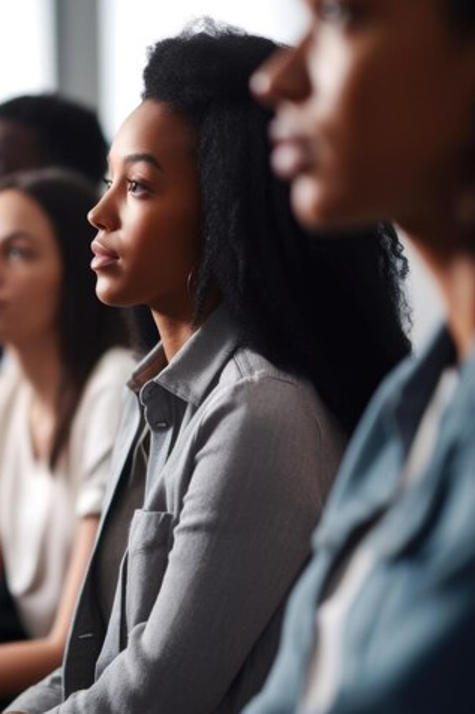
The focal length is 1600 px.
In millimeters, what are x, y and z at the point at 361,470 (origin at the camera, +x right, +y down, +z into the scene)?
(79, 72, 1018)

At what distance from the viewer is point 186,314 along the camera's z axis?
1.68m

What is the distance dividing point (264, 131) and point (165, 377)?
0.86 ft

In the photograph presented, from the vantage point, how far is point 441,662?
81cm

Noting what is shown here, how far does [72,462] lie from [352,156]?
5.34ft

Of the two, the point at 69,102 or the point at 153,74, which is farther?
the point at 69,102

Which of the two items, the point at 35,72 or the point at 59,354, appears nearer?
the point at 59,354

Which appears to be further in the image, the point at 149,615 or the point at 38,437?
the point at 38,437

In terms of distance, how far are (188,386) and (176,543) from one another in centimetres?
20

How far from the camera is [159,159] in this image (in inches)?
64.7

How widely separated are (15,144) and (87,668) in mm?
1606

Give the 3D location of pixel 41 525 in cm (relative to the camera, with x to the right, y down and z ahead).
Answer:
(-31, 27, 252)

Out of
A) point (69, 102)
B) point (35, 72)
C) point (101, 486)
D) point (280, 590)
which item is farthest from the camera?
point (35, 72)

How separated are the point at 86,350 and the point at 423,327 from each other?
2.67 ft

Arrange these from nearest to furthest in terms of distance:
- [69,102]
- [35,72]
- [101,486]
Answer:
[101,486], [69,102], [35,72]

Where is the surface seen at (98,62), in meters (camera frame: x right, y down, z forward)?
(-0.38, -0.81, 4.40)

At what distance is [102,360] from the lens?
8.37ft

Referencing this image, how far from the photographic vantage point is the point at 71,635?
169cm

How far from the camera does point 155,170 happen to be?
164cm

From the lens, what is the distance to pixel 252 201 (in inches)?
61.4

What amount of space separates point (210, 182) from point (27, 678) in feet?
2.99

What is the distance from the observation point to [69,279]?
8.49 ft

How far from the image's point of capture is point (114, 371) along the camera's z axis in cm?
250
